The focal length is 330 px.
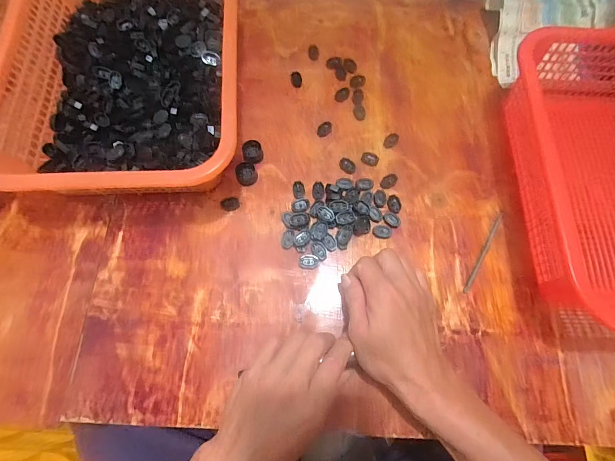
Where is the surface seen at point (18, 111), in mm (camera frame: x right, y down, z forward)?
(-314, -129, 353)

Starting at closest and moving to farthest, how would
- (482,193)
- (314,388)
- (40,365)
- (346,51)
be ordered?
(314,388)
(40,365)
(482,193)
(346,51)

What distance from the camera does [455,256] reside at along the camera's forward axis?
38.1 centimetres

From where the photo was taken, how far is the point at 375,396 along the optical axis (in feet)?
1.09

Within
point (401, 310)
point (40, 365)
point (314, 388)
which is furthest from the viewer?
point (40, 365)

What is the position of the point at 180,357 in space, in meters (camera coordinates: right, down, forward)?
(-0.132, 0.132, 0.339)

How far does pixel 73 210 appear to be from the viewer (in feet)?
1.26

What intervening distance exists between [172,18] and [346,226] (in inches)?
13.67

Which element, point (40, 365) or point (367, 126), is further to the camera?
point (367, 126)

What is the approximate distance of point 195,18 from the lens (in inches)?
16.39

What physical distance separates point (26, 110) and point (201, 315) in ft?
0.98

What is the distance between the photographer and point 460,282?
37.0cm

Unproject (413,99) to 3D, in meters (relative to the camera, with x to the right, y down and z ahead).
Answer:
(0.147, -0.181, 0.450)

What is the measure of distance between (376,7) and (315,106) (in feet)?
0.68

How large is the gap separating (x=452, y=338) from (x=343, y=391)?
0.13 m

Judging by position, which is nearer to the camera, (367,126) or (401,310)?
(401,310)

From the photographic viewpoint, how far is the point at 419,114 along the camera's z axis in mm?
442

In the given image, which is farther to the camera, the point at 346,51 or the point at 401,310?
the point at 346,51

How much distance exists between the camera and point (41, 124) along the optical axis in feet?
1.24

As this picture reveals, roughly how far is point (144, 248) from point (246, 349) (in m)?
0.17

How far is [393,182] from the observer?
0.41m

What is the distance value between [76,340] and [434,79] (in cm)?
55.2

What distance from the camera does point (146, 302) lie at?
1.167 feet
